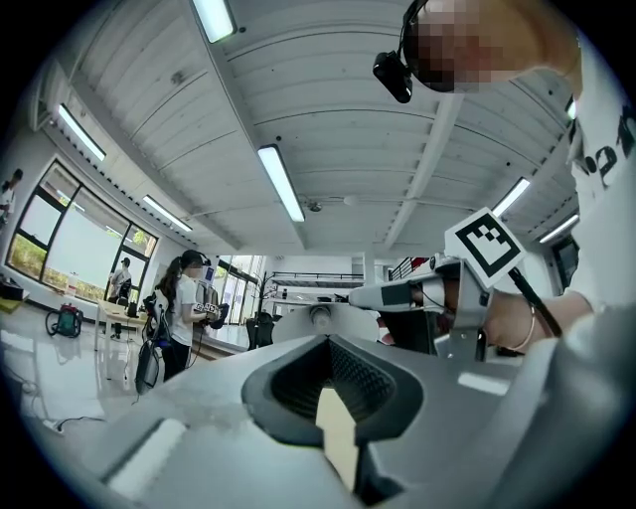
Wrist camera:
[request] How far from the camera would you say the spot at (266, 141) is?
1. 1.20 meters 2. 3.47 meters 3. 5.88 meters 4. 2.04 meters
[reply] 1. 1.20 meters
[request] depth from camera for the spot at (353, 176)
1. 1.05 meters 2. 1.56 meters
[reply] 2. 1.56 meters
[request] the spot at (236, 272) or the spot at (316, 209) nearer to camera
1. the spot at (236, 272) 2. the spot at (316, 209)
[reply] 2. the spot at (316, 209)
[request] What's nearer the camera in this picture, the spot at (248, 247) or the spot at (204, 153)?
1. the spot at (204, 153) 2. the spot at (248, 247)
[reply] 1. the spot at (204, 153)
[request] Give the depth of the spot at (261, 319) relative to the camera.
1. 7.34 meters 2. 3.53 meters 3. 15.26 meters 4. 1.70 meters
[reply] 4. 1.70 meters
